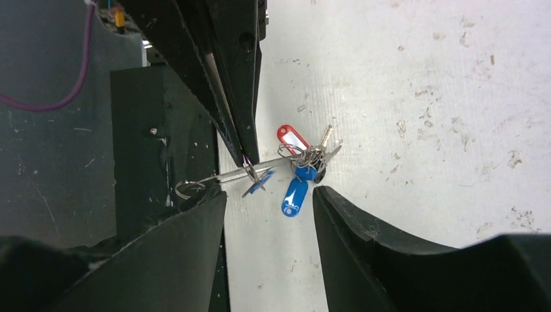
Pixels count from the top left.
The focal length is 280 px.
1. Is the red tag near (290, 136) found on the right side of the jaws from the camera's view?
yes
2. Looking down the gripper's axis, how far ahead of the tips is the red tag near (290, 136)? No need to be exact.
16 centimeters
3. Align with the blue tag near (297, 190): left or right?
right
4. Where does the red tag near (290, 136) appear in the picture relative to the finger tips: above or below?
above
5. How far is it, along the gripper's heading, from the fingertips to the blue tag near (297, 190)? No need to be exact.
10 centimeters
